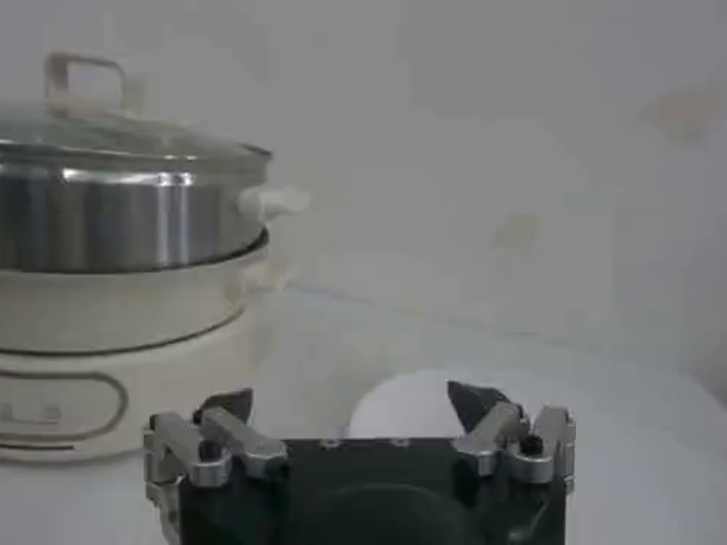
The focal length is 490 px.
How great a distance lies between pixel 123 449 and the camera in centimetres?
34.5

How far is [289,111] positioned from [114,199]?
1.377 feet

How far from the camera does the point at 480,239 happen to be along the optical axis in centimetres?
66.8

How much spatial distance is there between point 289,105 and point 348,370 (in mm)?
370

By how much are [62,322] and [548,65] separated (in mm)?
574

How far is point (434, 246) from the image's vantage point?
682 millimetres

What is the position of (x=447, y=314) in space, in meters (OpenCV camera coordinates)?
(0.119, 0.060, 0.706)

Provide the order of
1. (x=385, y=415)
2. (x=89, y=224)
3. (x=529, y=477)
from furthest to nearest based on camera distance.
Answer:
(x=385, y=415) > (x=89, y=224) > (x=529, y=477)

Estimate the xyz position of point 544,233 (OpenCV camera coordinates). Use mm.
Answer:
(233, -51, 652)

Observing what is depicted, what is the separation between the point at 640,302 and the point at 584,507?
0.367 meters

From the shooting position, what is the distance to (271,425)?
0.424 metres

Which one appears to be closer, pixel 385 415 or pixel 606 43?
pixel 385 415

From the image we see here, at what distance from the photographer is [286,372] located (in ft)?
1.675

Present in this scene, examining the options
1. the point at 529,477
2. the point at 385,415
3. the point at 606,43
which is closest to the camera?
the point at 529,477

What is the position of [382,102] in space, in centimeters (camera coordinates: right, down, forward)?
(2.4, -21.9, 64.0)

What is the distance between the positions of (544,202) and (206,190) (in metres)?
0.456

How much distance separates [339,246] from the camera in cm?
70.5

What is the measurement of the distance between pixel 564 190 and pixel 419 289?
0.226m

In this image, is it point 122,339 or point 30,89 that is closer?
point 122,339

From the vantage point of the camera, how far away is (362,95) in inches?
25.27

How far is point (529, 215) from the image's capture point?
64.9 centimetres

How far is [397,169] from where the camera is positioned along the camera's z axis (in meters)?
0.660

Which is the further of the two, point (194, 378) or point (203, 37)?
point (203, 37)
